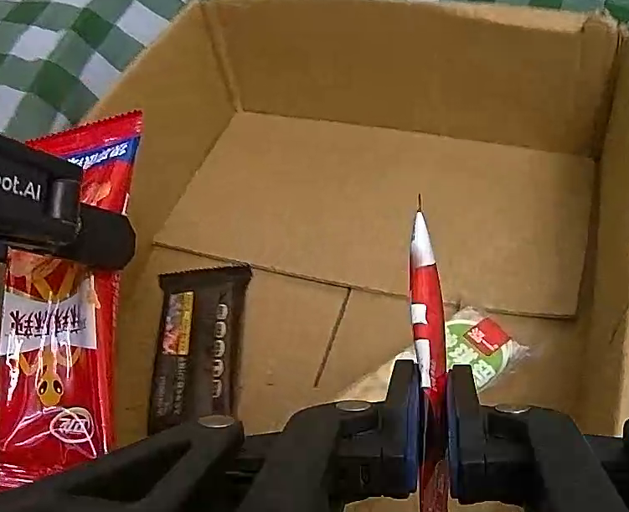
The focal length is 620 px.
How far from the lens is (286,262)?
0.364 meters

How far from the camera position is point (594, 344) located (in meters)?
0.260

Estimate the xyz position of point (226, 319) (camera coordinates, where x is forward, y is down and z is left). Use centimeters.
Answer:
(33.0, 3.4, 4.7)

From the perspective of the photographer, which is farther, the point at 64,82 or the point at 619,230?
the point at 64,82

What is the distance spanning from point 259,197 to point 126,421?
0.537 ft

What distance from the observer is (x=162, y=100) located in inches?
14.87

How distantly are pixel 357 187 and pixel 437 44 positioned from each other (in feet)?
0.331

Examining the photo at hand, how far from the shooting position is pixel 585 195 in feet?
1.138

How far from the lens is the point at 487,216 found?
35.5cm

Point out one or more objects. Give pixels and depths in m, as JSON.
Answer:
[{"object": "thin red packet", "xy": [426, 307], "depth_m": 0.137}]

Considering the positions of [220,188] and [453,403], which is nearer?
[453,403]

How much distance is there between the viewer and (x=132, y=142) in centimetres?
22.3

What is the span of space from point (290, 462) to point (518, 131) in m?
0.340

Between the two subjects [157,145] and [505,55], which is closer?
[505,55]

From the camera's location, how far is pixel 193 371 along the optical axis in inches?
12.23

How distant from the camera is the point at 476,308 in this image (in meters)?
0.319

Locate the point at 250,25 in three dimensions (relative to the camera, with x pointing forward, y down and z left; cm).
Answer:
(39.4, -15.0, 4.6)

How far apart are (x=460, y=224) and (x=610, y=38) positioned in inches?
5.41
